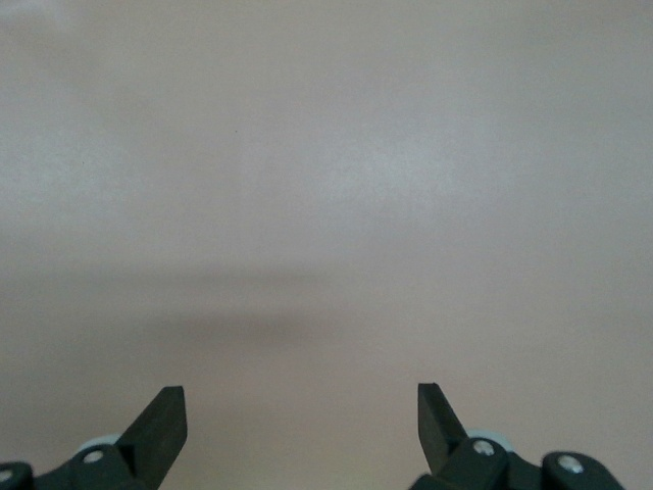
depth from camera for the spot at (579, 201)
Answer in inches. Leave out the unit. 24.4
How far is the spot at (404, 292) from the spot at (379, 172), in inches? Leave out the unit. 7.7
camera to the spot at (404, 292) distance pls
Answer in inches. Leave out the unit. 25.0
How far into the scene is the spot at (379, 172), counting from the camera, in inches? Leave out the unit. 24.4
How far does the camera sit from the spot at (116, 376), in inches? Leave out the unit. 25.6
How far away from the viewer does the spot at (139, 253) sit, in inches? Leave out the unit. 25.0
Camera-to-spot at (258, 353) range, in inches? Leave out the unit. 25.4
